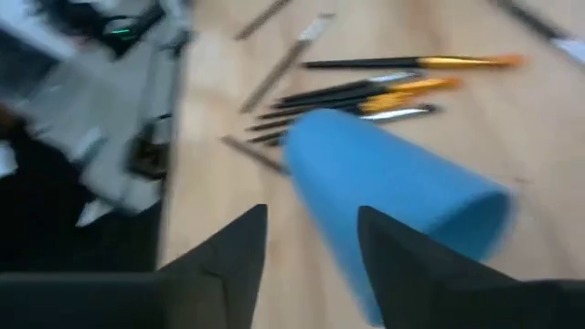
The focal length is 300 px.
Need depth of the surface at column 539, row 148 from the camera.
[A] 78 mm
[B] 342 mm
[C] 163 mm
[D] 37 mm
C

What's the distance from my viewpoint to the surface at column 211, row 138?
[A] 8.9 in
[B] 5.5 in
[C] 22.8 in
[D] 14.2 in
D

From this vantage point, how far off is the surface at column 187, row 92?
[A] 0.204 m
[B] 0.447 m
B

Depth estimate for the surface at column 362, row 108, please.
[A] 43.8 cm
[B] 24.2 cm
B

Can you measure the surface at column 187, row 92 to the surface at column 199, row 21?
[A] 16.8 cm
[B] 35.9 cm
A

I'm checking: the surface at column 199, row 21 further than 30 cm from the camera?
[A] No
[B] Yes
B

